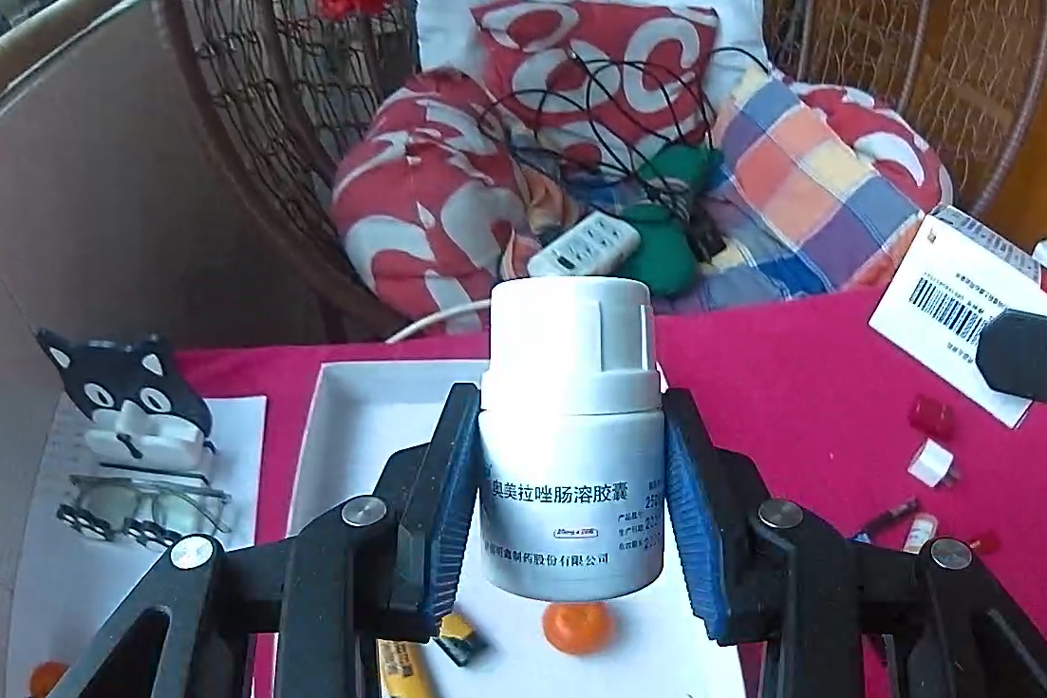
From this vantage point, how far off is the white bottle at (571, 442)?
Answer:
Depth: 9.4 cm.
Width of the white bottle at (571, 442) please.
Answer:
Roughly 3.2 cm.
